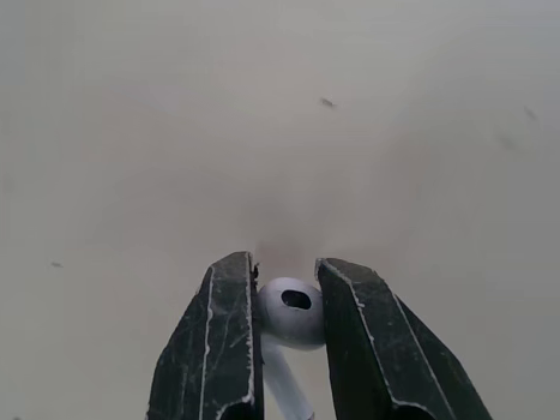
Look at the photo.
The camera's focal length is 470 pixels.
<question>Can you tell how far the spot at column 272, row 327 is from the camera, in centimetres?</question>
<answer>9.0</answer>
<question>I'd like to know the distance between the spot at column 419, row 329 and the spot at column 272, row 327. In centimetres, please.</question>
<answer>2.9</answer>
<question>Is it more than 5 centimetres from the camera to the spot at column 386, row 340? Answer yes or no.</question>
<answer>yes</answer>
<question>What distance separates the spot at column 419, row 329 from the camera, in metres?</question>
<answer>0.072</answer>
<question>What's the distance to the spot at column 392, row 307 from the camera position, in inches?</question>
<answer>3.0</answer>
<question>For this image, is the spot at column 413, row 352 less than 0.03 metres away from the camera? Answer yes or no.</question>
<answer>no</answer>
